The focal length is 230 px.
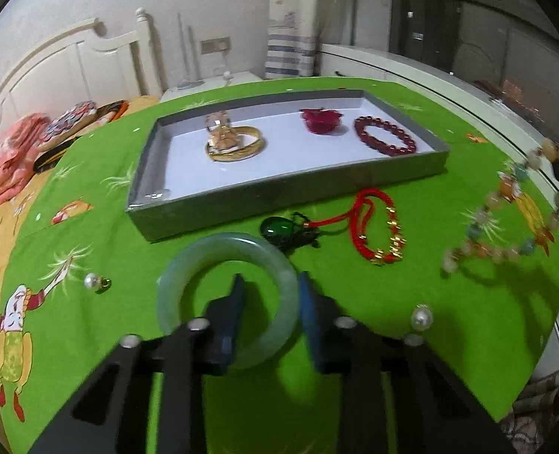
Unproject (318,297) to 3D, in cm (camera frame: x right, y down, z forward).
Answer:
(1.7, 3.0, 9.5)

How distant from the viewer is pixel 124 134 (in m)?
0.286

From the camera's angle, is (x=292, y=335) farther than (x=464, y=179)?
No

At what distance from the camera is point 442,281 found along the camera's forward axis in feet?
0.406

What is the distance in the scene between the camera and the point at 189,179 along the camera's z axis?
19.0 centimetres

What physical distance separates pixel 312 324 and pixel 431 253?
0.373ft

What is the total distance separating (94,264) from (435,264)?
25.3cm

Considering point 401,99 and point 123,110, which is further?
point 123,110

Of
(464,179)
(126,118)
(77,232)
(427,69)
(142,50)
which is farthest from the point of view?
(142,50)

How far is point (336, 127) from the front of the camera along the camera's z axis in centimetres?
24.8

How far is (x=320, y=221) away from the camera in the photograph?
15.3cm

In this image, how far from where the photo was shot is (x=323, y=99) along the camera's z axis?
0.900 ft

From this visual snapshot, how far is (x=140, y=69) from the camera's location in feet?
2.876

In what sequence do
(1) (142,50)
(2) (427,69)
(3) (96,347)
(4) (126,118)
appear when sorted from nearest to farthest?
1. (3) (96,347)
2. (4) (126,118)
3. (2) (427,69)
4. (1) (142,50)

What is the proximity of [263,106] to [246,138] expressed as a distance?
6.7cm

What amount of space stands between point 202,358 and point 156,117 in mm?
384

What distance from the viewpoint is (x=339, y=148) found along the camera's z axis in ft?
0.715

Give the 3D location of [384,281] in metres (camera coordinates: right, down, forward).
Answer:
(0.064, 0.033, 0.128)

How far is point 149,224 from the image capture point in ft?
0.443

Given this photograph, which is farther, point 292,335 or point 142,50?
point 142,50

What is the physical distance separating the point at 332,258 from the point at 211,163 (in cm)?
14.1

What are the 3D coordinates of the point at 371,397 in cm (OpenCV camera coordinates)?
(2.5, 4.5, 4.5)

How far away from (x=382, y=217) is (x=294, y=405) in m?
0.137
